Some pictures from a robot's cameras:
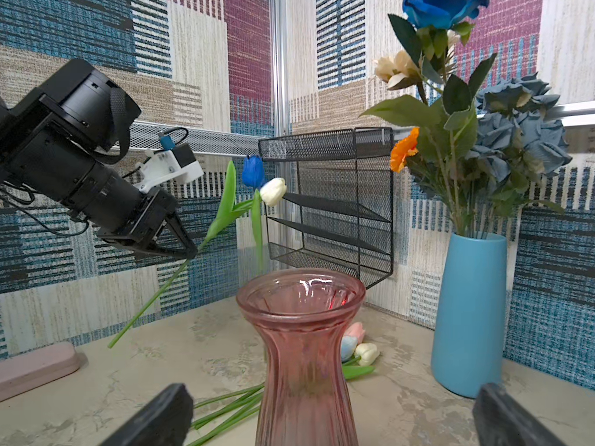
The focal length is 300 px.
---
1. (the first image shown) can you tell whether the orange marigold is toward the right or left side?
right
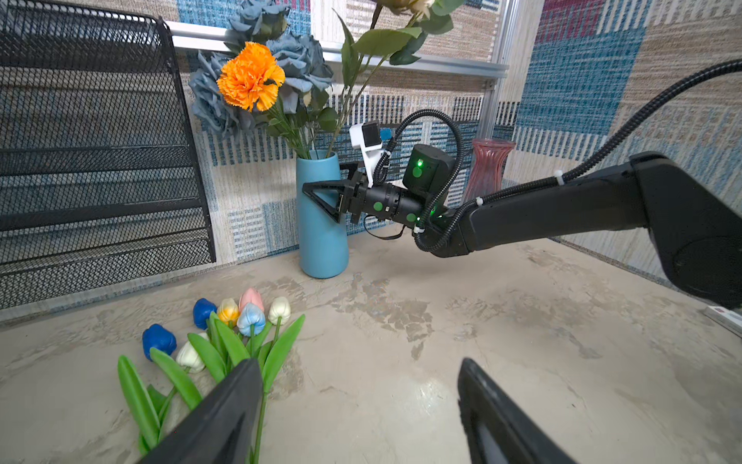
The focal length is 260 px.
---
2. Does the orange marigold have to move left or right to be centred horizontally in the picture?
right
